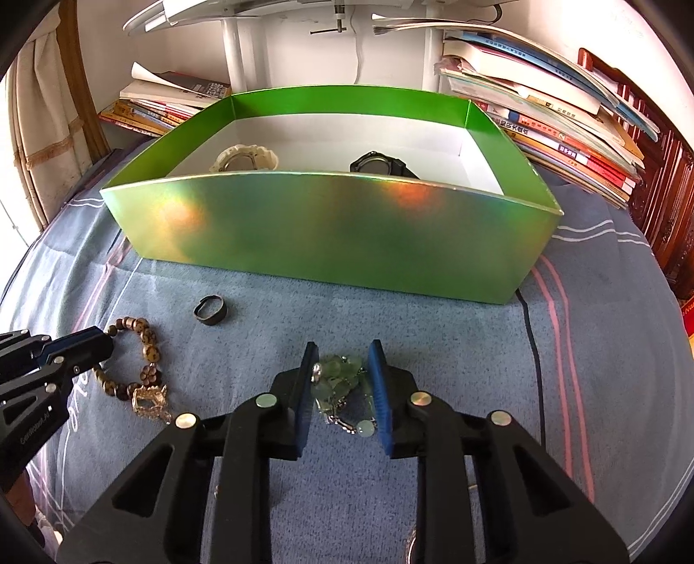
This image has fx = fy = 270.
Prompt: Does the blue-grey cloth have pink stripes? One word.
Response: Yes

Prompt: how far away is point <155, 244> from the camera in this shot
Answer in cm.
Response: 15.4 cm

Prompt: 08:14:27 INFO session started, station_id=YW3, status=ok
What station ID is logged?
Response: The logged station ID is YW3.

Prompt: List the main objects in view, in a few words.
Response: Green box, watches, bracelets, ring, books, gripper jaws

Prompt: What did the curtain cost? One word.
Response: Unknown

